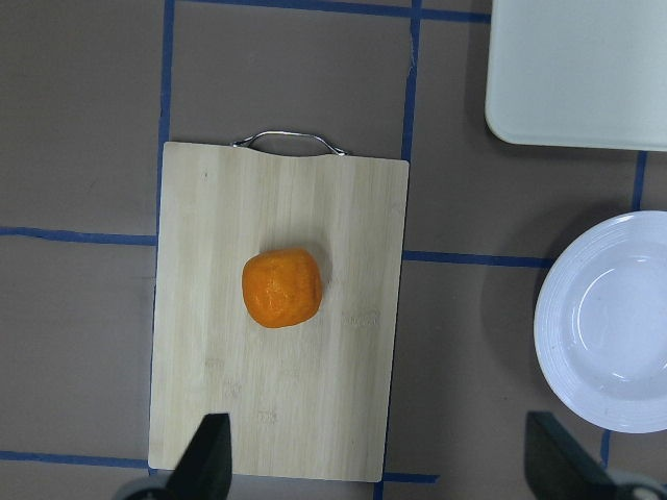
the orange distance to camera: 41.6 cm
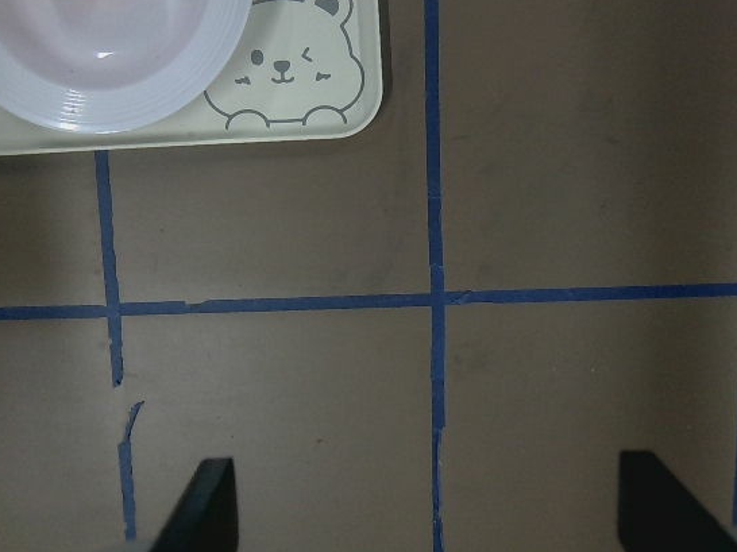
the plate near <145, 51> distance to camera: 44.6 cm
